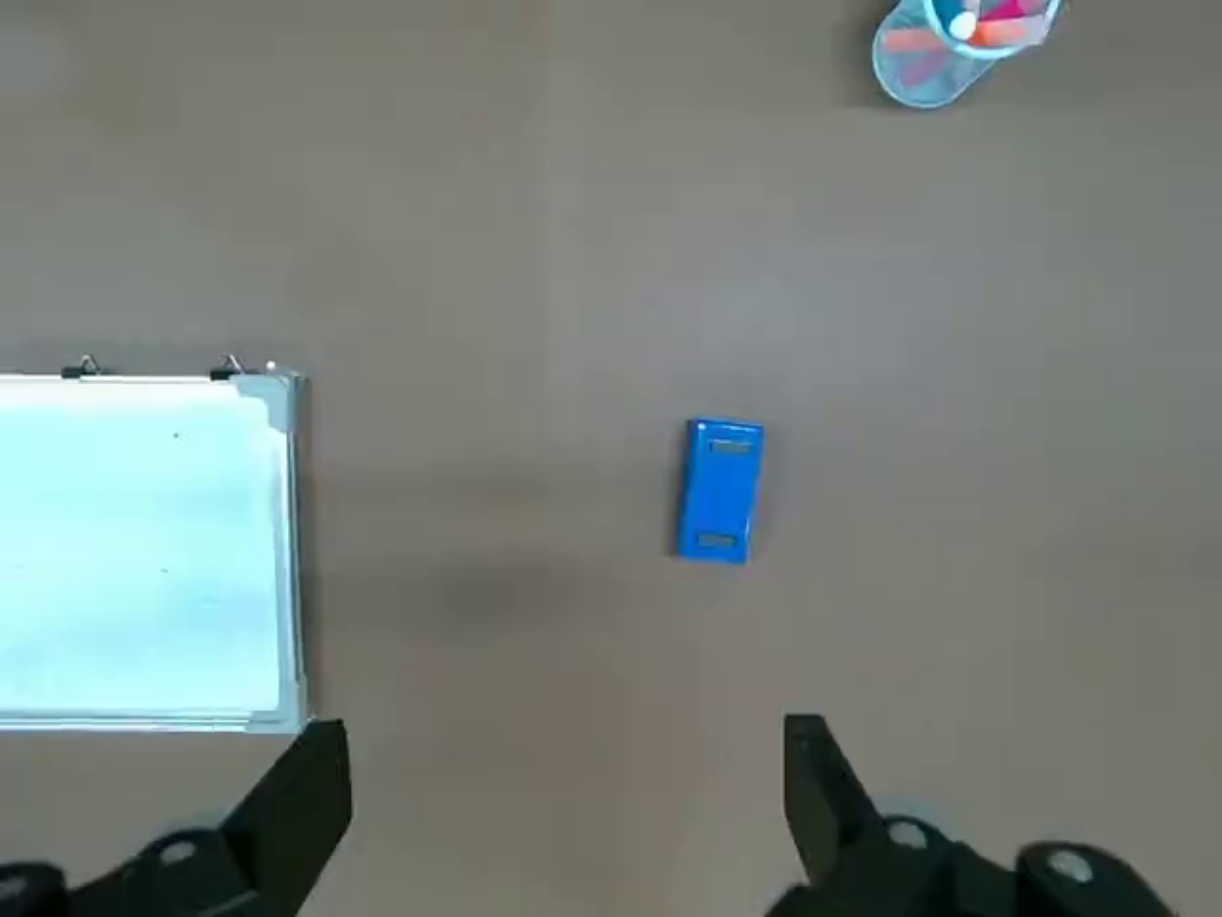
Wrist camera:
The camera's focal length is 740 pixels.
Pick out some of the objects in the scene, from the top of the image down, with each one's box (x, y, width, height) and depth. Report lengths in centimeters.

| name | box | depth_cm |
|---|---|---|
| black binder clip | [59, 353, 46, 27] | 59.2 |
| small whiteboard | [0, 371, 306, 361] | 60.3 |
| blue eraser | [676, 418, 90, 146] | 56.2 |

